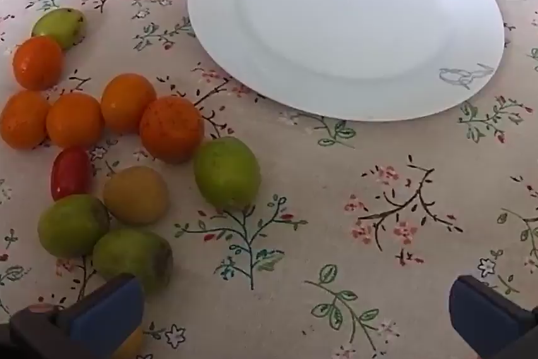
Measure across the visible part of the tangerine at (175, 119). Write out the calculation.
True size: about 3.1 cm
Edges: (155, 157), (187, 99)
Apparent size = sqrt((187 - 155)^2 + (157 - 99)^2) = 66 px
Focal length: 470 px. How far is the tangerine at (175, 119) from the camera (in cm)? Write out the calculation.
Depth = focal length * true size / apparent size = 470 * 3.1 / 66 = 22.1 cm
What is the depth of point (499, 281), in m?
0.20
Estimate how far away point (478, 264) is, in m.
0.21
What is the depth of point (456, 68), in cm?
26.2
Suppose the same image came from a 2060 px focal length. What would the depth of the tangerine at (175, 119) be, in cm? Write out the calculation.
Depth = focal length * true size / apparent size = 2060 * 3.1 / 66 = 96.8 cm
